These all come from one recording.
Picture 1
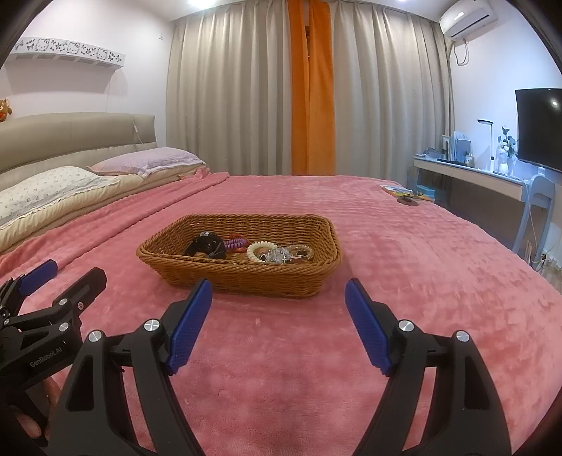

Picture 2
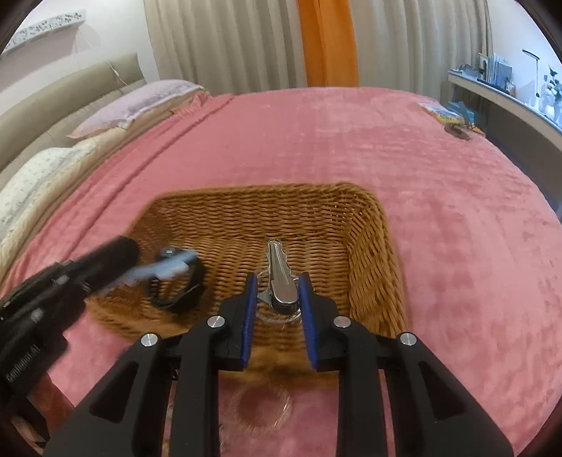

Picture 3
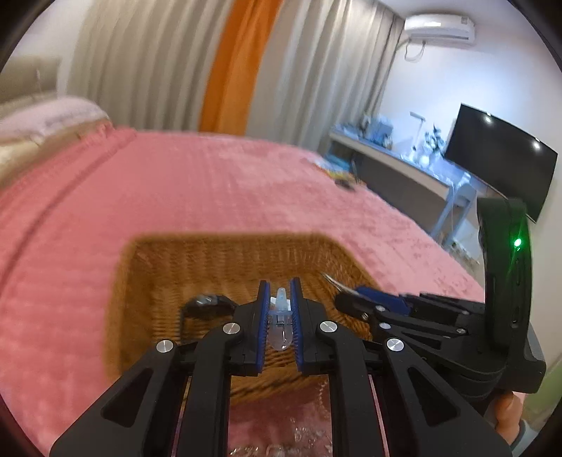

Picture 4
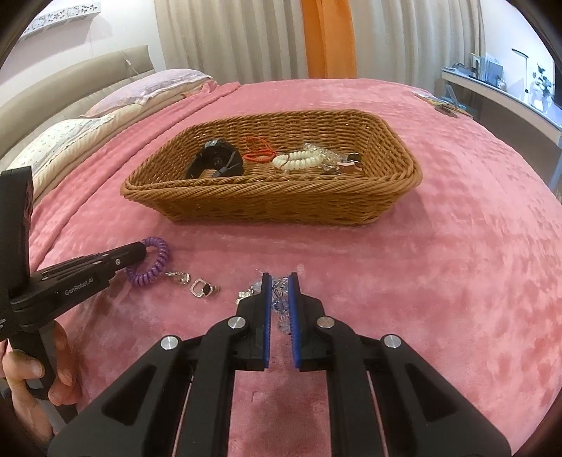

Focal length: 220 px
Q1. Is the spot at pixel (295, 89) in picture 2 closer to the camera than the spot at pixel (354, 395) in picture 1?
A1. no

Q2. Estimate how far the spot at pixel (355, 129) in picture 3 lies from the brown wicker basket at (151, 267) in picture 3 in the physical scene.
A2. about 226.8 centimetres

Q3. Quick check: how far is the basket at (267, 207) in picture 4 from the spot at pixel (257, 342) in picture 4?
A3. about 12.8 centimetres

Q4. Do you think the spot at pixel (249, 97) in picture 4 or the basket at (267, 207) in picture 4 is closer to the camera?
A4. the basket at (267, 207) in picture 4

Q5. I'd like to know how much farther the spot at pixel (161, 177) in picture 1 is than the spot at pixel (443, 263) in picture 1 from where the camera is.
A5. about 68.1 centimetres

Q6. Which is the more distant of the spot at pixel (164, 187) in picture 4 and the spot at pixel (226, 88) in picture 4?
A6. the spot at pixel (226, 88) in picture 4

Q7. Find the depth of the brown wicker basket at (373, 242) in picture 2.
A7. about 17.8 centimetres

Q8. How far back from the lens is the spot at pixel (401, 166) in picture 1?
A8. about 187.7 centimetres

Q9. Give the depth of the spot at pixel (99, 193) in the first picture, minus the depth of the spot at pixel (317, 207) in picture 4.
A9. 42.8 centimetres

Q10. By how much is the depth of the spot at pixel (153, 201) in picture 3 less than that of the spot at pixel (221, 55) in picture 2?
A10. 99.4 centimetres

